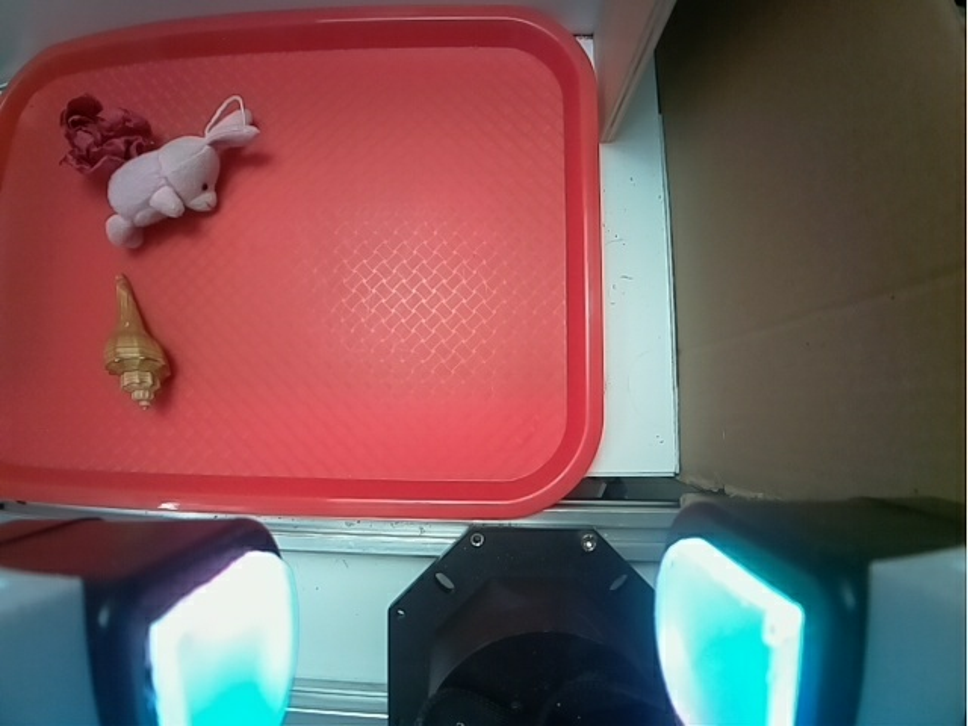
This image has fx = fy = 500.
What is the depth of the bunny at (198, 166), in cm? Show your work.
Actual span ≈ 10.3 cm
Edges: (105, 225), (257, 130)
Apparent span = √((257 − 105)² + (225 − 130)²) = 179 px
Depth = focal length × actual span ÷ apparent span = 500 × 10.3 ÷ 179 = 28.8 cm
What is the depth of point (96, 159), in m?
0.27
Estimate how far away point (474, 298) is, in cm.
29.9
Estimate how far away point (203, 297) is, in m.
0.30
